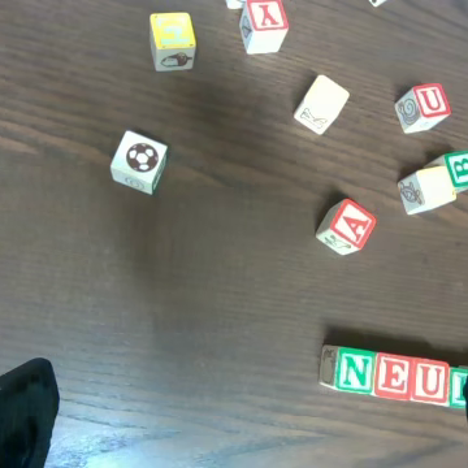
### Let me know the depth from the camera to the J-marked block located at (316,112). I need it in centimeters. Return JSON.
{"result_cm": 33.8}

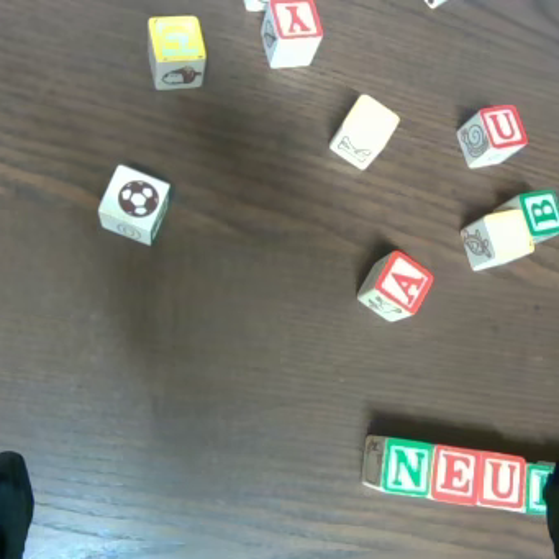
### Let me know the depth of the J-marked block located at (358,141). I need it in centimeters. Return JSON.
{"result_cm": 33.9}

